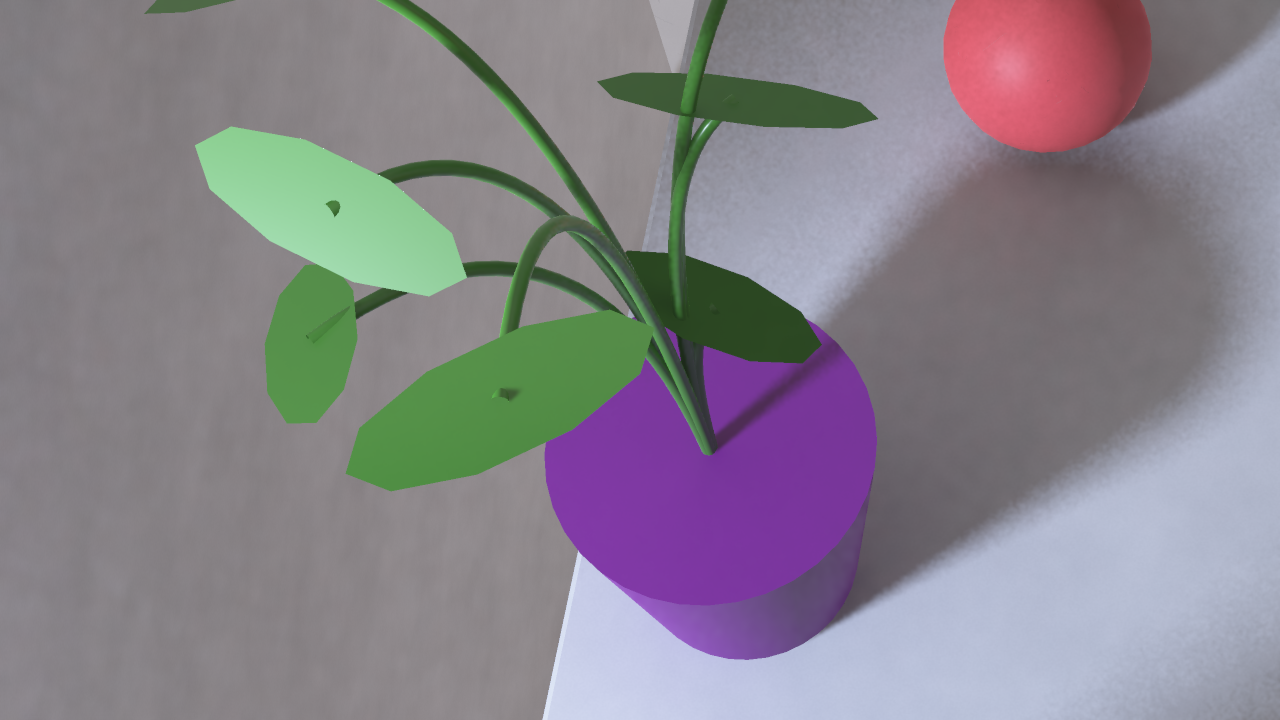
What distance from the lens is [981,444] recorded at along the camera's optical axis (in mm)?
1313

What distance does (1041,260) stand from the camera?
4.380 feet

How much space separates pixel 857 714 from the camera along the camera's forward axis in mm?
1283

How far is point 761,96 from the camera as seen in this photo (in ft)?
3.514

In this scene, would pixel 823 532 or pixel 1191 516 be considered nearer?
pixel 823 532

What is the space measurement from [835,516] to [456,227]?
699mm

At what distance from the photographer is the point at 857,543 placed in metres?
1.253

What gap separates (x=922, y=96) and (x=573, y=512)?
0.222m

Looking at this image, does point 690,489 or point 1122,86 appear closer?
point 690,489

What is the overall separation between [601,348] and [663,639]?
0.390 meters

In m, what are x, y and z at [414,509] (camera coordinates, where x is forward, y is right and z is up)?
(1.875, -0.102, -0.068)

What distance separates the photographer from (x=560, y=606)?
2.181 metres

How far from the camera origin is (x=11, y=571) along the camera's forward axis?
4.550 ft

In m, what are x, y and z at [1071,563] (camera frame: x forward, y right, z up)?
(1.292, 0.135, -0.064)

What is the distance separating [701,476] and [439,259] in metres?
0.266

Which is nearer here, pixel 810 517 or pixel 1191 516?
pixel 810 517

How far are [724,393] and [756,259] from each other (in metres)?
0.124

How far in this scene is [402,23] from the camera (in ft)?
5.793

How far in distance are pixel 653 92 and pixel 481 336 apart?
2.913 feet

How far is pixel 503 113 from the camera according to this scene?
1.948 metres

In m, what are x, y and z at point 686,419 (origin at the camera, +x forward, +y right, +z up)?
(1.202, 0.014, -0.017)
